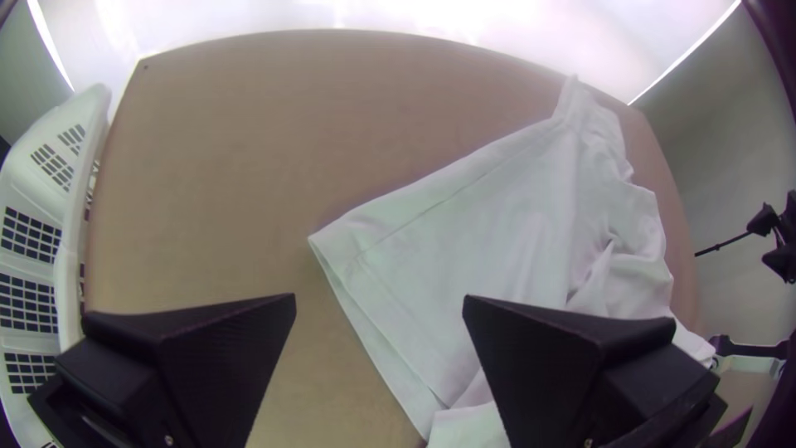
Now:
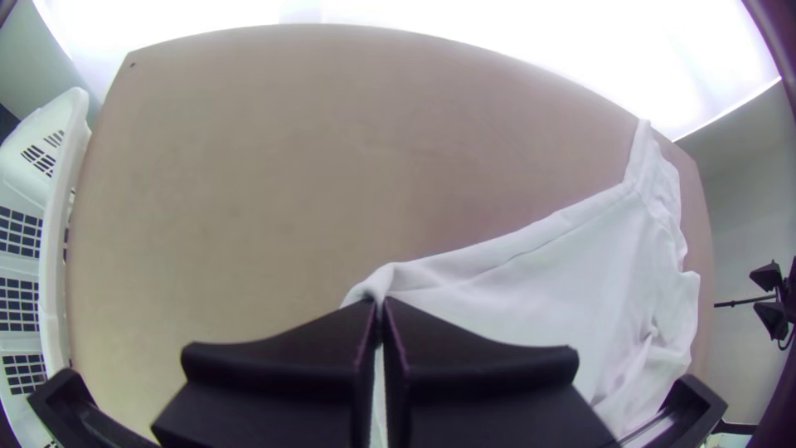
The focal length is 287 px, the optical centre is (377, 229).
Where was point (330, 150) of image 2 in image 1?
[304, 105]
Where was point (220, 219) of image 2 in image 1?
[228, 153]
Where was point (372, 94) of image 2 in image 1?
[331, 71]
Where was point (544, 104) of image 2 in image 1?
[466, 67]
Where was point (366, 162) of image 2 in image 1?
[330, 110]
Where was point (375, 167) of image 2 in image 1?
[336, 112]
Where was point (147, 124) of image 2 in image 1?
[166, 104]
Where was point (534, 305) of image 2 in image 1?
[477, 201]
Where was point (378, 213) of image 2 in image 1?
[340, 139]
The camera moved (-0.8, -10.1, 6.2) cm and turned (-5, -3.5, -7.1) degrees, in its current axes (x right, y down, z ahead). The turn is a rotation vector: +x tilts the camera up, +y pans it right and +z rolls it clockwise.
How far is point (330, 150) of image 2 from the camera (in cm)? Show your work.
Same point in image 1: (304, 105)
Lens distortion: too large to triangulate
Depth by eye ≈ 19.6 cm
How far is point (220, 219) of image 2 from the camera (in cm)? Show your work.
Same point in image 1: (228, 153)
Lens distortion: too large to triangulate
Depth by eye ≈ 17.3 cm
